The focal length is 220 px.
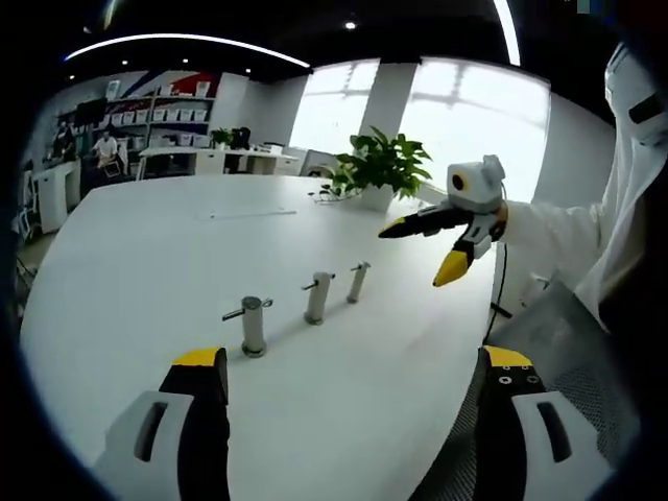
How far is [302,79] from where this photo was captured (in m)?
3.506

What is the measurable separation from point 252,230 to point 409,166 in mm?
674

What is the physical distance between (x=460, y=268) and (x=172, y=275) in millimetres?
381

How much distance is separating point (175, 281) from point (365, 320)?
279 millimetres

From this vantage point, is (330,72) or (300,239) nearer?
(300,239)

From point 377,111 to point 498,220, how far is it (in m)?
3.013

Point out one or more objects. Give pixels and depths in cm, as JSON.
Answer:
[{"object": "pins", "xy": [317, 299], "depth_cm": 24.8}]

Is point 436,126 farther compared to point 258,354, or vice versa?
point 436,126

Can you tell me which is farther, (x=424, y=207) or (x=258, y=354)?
(x=424, y=207)

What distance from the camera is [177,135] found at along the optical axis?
10.185 feet

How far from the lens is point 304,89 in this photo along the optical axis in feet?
11.516

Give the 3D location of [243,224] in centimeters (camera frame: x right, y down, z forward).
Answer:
(-24.1, -7.0, 46.6)

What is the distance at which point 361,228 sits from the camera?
666 millimetres

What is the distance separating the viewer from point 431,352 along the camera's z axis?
264mm

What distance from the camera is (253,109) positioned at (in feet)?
14.102

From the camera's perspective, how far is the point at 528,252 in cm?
25.5

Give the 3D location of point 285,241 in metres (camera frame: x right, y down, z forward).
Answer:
(-0.131, -0.029, 0.448)

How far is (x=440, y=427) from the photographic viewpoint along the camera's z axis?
0.526 ft
